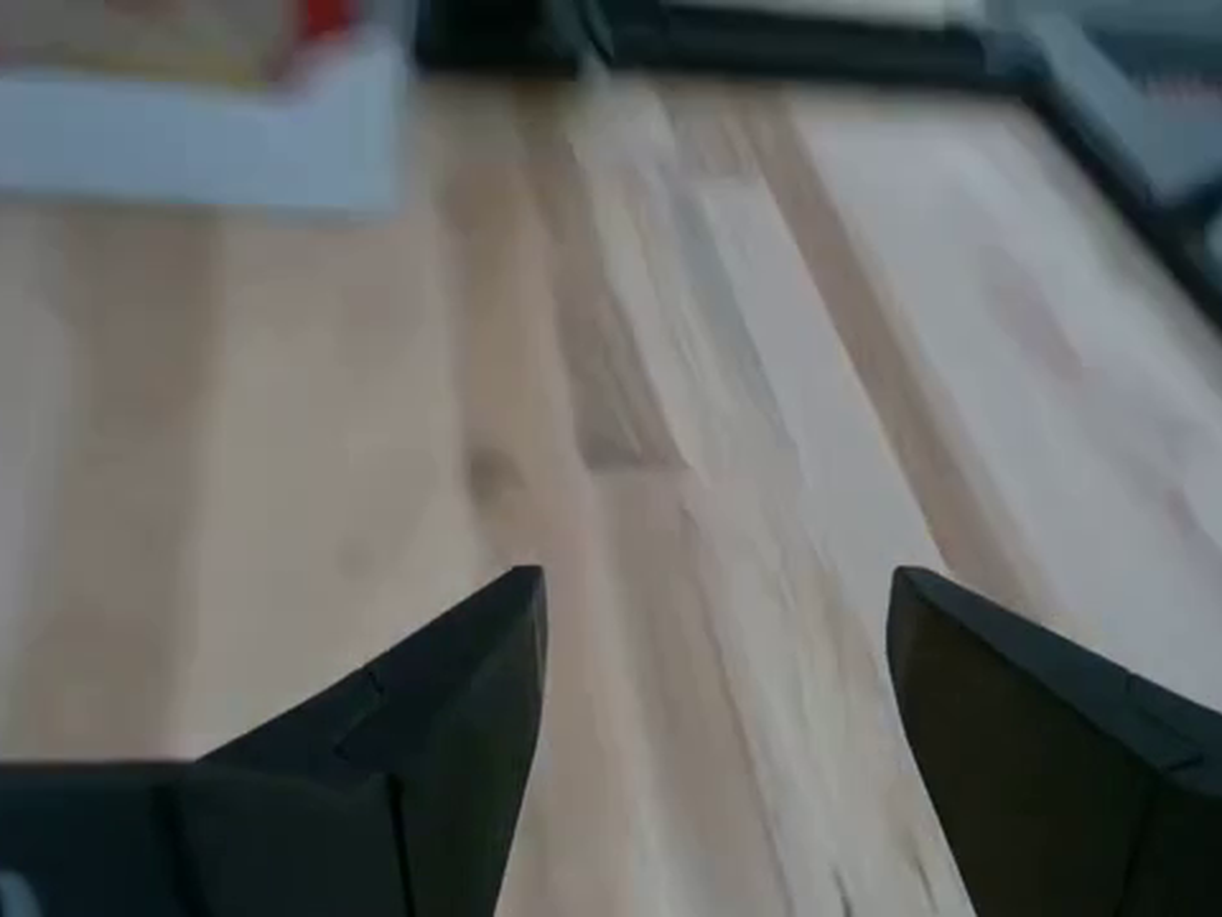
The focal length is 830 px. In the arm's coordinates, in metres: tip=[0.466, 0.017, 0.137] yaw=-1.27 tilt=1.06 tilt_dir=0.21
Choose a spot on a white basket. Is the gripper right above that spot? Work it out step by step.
White basket: pixel (42, 131)
Where the gripper would land: (600, 883)
Offset right in the image ≈ -0.234 m
Offset up in the image ≈ 0.247 m
Image right, in the arm's axes = (cos(yaw), sin(yaw)) = (cos(-1.27), sin(-1.27)) = (0.296, -0.955)
Image up, in the arm's axes = (-sin(yaw), cos(yaw)) = (0.955, 0.296)
Move = offset right × image right + offset up × image up = -0.234 × (0.296, -0.955) + 0.247 × (0.955, 0.296) = (0.167, 0.297) m
Target = tip + move = (0.466, 0.017) + (0.167, 0.297) = (0.633, 0.314) m
Distance to move = √(0.167² + 0.297²) = 0.341 m
Lined up (within 0.02 m)? 0.341 ≥ 0.02, so no
